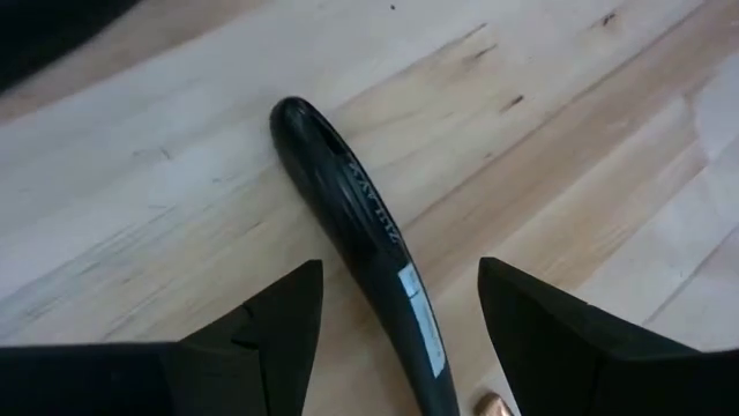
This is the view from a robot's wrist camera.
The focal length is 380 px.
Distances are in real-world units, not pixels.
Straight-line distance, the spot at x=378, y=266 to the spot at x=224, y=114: 7.4 cm.
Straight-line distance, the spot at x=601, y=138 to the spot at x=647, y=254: 6.9 cm.
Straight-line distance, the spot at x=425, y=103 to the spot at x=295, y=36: 5.7 cm.
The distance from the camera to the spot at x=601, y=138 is 18.8 cm.
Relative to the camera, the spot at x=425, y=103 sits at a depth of 15.5 cm.
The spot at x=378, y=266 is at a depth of 12.0 cm.
